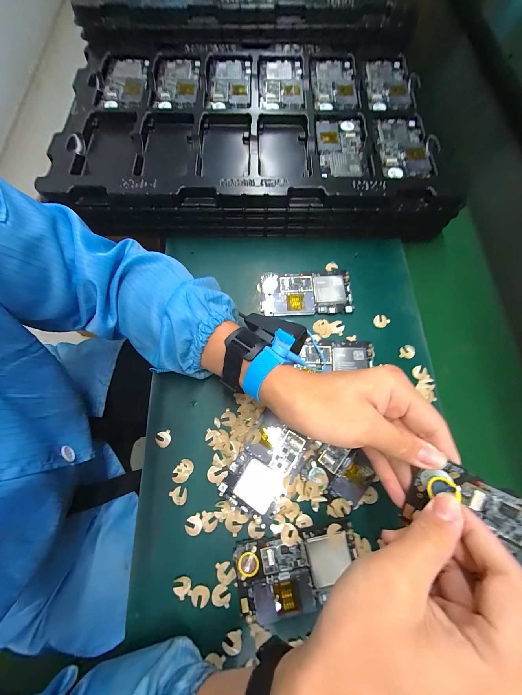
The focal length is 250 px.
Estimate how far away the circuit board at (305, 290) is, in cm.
34.6
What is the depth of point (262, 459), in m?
0.272
